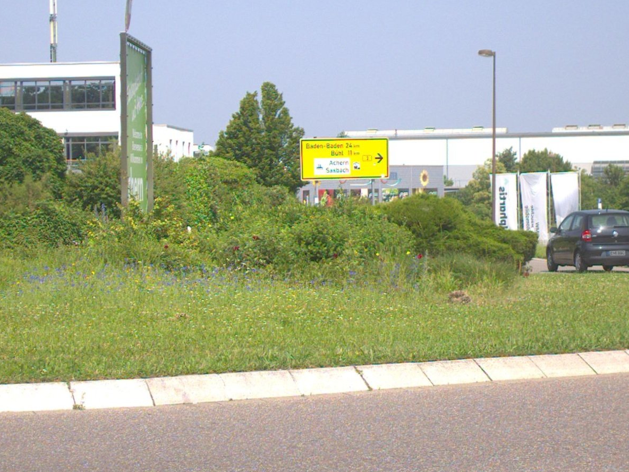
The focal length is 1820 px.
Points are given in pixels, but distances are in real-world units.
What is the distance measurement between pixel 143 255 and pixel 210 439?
905 centimetres

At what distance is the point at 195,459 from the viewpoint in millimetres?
9586

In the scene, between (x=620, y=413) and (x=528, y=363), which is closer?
(x=620, y=413)

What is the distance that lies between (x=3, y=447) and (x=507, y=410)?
3.30 metres

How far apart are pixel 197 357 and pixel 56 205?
44577 mm

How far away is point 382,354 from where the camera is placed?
1295 centimetres

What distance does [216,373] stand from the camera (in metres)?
12.0

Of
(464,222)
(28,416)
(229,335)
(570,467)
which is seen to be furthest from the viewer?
(464,222)

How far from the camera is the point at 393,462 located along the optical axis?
9495mm

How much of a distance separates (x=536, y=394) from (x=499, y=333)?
2.61 m

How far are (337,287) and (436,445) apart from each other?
25.8 feet

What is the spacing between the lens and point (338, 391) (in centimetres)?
1215

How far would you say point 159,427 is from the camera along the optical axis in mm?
10651

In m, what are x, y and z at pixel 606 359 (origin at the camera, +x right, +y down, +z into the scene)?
(2.17, 0.91, 13.56)

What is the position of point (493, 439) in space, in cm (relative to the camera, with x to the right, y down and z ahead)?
(101, 114, 1029)

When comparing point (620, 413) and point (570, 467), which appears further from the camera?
point (620, 413)

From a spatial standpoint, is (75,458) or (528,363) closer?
(75,458)

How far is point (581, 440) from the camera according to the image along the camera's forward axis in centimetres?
1020

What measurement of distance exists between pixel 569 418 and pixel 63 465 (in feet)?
11.1

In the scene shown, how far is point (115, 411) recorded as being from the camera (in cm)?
1145

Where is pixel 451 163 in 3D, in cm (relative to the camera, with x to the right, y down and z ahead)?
(367, -193, 4881)

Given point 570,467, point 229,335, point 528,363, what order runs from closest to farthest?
point 570,467
point 528,363
point 229,335

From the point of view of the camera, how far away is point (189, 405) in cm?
1167
